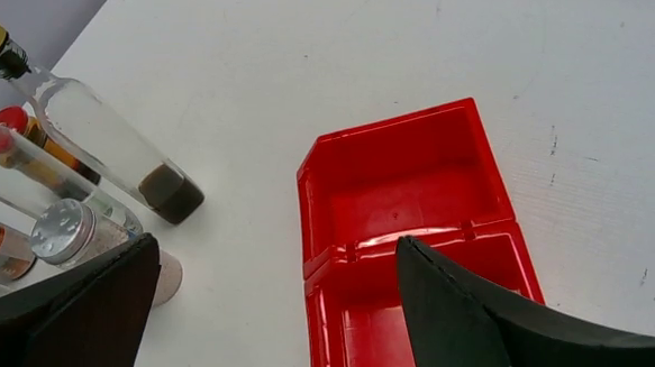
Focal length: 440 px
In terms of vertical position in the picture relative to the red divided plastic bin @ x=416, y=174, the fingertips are further down.
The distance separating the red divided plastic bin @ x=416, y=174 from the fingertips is 32 cm.
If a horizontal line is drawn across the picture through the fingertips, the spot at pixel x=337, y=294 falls below it.
